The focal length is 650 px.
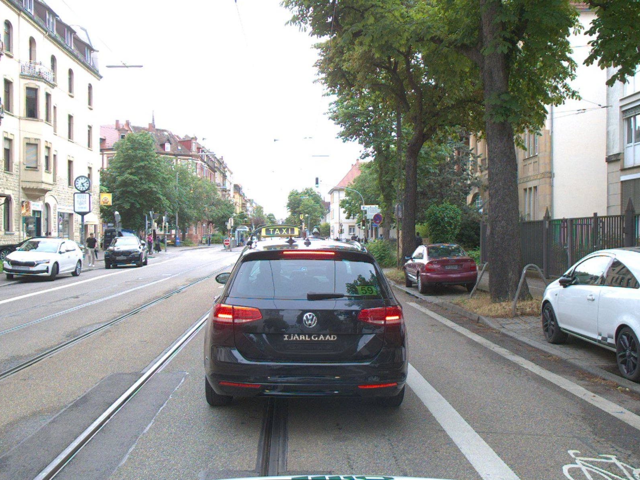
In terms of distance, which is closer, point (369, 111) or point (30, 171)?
point (369, 111)

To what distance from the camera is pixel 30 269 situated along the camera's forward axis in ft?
75.4

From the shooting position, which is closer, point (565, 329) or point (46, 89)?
point (565, 329)

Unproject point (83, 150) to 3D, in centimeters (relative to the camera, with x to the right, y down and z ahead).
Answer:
(-1993, -718, 5408)

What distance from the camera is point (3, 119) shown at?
36.3 metres

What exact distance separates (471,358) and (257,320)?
15.2 ft

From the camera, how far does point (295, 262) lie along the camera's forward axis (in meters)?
5.06

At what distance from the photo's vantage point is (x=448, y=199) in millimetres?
40477

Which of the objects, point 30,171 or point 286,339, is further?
point 30,171

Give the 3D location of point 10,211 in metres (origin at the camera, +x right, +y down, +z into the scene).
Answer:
(-19.32, -1.67, 39.96)

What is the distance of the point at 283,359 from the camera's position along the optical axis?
15.9 feet

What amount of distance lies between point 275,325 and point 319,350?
39 centimetres

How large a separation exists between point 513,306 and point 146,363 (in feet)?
25.8

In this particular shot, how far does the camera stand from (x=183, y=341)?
9.59m

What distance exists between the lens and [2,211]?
126 ft

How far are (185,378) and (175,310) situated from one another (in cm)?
651

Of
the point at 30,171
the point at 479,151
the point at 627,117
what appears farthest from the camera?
the point at 479,151

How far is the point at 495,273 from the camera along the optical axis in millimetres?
13927

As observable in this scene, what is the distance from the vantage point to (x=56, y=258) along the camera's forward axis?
2391 cm

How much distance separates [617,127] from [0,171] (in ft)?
110

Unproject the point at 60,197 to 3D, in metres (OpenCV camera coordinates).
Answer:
(-19.60, -3.06, 48.34)

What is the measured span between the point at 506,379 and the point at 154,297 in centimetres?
1089

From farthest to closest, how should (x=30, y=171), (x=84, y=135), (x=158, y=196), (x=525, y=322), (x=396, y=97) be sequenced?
1. (x=158, y=196)
2. (x=84, y=135)
3. (x=30, y=171)
4. (x=396, y=97)
5. (x=525, y=322)
